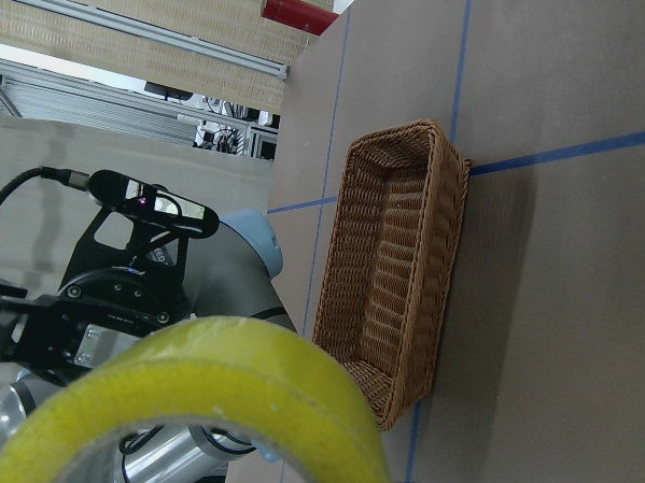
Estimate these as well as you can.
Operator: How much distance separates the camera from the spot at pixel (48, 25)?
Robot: 154.8 centimeters
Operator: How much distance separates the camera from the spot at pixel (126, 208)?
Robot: 33.2 centimeters
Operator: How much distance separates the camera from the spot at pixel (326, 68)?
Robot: 107.3 centimeters
